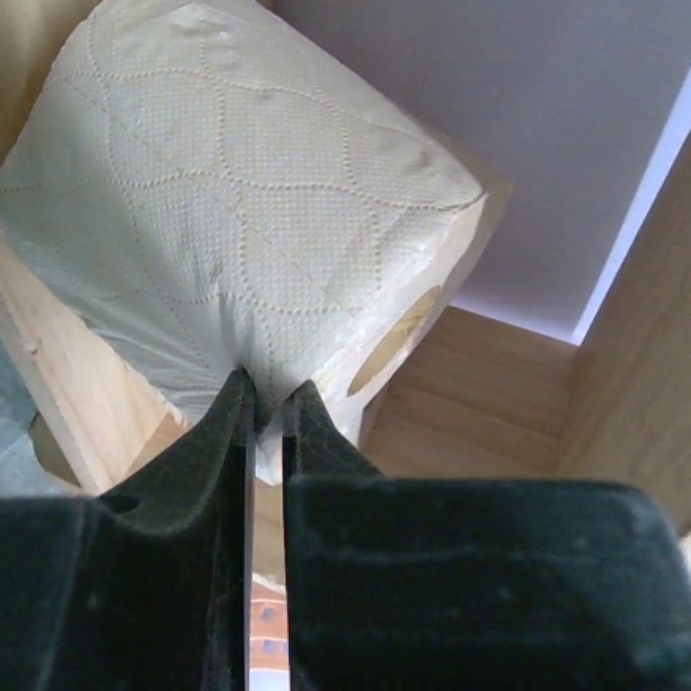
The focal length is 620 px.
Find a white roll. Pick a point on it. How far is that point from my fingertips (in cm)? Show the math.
Where the fingertips would meet: pixel (289, 378), depth ≈ 14.9 cm
White roll: pixel (212, 190), depth ≈ 14.0 cm
Ahead = object depth - fingertip depth = 14.0 - 14.9 = -0.9 cm
Right of the fingertips ≈ -1.7 cm
Down from the fingertips ≈ -4.3 cm
Distance = √(ahead² + right² + down²) = √((-0.9)² + (-1.7)² + (-4.3)²) = 4.7 cm
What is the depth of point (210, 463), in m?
0.087
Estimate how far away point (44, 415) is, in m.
0.255
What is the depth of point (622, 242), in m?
0.331
